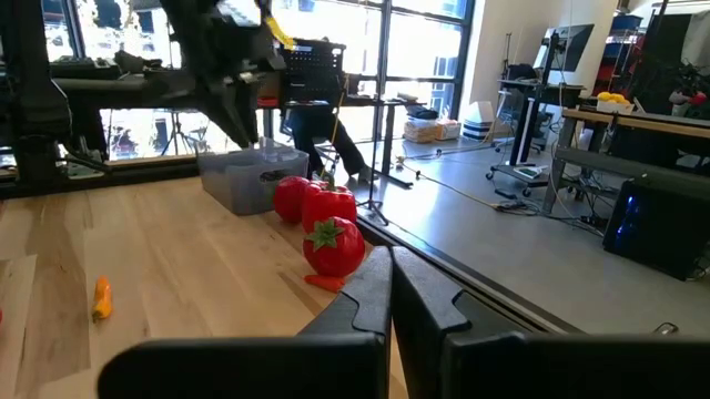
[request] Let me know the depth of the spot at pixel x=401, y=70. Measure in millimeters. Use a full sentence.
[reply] Relative to the camera, the spot at pixel x=401, y=70 sits at a depth of 4810 millimeters.
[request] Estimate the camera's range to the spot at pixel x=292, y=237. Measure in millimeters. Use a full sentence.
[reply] From where the picture was taken, the spot at pixel x=292, y=237 is about 503 millimeters away.
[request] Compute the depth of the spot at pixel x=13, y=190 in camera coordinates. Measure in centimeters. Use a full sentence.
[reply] In camera coordinates, the spot at pixel x=13, y=190 has a depth of 56.3 centimeters.
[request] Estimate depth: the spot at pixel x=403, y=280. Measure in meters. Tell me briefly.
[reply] The spot at pixel x=403, y=280 sits 0.084 meters from the camera.
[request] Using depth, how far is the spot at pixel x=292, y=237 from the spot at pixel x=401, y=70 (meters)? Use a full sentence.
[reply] The Euclidean distance from the spot at pixel x=292, y=237 to the spot at pixel x=401, y=70 measures 4.711 meters.
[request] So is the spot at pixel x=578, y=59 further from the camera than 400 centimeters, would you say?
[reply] no
